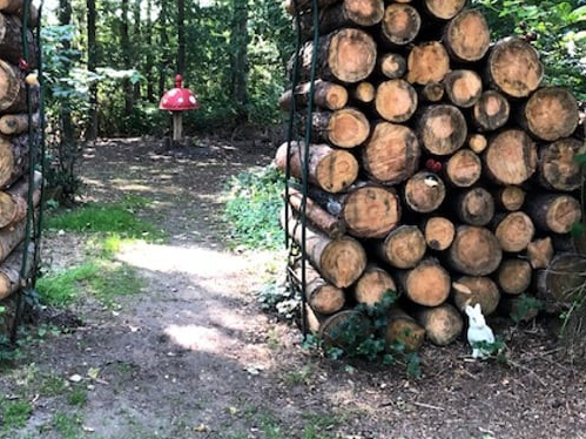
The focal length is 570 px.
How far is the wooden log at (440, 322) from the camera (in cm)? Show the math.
Endpoints: (427, 308), (447, 345)
Physical size ≈ 26.1 cm
Size in pixels = √((447 - 427)² + (345 - 308)²) = 42 px
Distance from the camera = focal length · physical size / size in pixels = 570 · 26.1 / 42 = 354.2 cm
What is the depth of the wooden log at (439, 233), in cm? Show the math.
Endpoints: (439, 216), (439, 251)
Physical size ≈ 21.5 cm
Size in pixels = 251 - 216 = 35 px
Distance from the camera = focal length · physical size / size in pixels = 570 · 21.5 / 35 = 350.1 cm
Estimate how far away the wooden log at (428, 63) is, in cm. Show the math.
Endpoints: (426, 42), (426, 85)
Physical size ≈ 26.4 cm
Size in pixels = 85 - 42 = 43 px
Distance from the camera = focal length · physical size / size in pixels = 570 · 26.4 / 43 = 350.0 cm
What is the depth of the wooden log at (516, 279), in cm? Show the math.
Endpoints: (514, 258), (514, 295)
Physical size ≈ 23.5 cm
Size in pixels = 295 - 258 = 37 px
Distance from the camera = focal length · physical size / size in pixels = 570 · 23.5 / 37 = 362.0 cm
